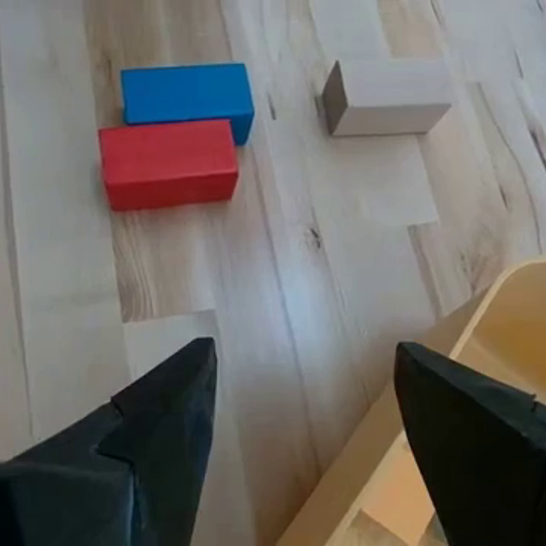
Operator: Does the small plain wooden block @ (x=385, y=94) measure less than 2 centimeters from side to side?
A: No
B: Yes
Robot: A
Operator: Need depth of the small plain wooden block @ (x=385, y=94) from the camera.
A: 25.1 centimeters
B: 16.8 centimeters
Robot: A
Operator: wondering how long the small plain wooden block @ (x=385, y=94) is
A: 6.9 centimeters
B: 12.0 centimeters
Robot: A
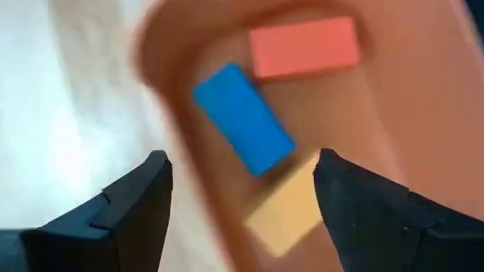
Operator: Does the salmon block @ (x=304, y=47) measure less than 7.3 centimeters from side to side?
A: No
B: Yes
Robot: B
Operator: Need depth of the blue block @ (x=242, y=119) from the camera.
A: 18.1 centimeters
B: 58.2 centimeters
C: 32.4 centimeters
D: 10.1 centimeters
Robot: A
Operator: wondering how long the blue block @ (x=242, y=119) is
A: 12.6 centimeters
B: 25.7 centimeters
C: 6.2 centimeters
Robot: C
